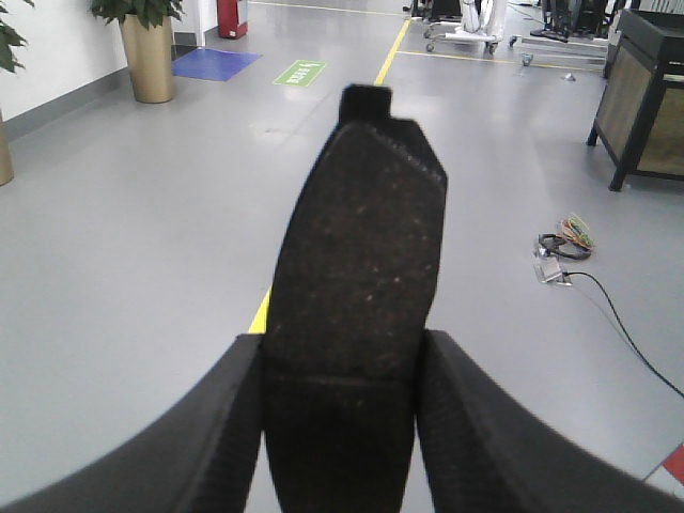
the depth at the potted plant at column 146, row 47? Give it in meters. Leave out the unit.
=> 3.237
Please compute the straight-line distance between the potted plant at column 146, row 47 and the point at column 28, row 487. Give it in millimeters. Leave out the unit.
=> 2729
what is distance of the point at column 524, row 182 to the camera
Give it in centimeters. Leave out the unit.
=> 270.5
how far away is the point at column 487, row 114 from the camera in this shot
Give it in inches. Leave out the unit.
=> 140.9
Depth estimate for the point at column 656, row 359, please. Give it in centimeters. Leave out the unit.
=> 164.9
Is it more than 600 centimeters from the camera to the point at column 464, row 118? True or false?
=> false
